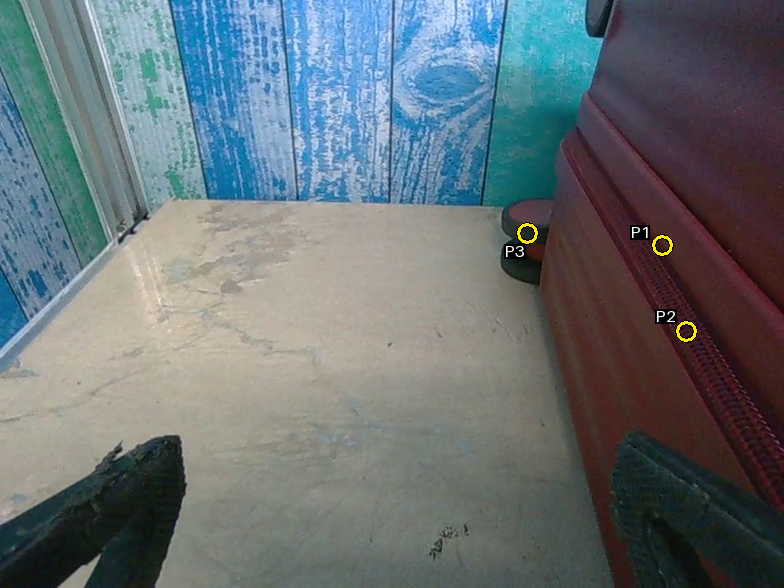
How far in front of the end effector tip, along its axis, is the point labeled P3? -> 11in
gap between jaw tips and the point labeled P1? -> 5in
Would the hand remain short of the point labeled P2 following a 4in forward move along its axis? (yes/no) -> No
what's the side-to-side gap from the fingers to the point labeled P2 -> Right 3in
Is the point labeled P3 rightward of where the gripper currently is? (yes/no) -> Yes
